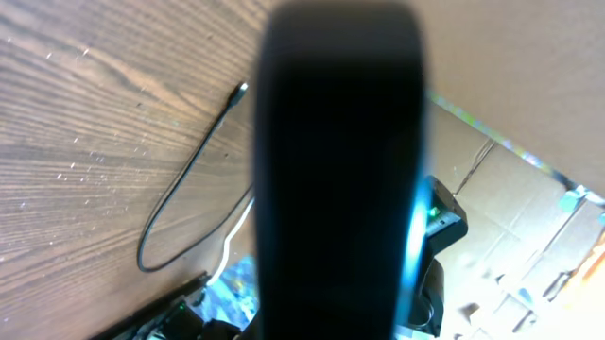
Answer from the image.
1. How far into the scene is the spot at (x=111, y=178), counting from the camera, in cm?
26.5
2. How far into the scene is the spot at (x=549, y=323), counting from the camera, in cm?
93.2
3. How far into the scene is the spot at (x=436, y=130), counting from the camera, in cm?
101.5
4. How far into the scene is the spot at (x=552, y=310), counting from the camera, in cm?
93.2
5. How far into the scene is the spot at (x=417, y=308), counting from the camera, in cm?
33.3
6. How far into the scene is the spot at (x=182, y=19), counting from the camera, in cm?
22.7
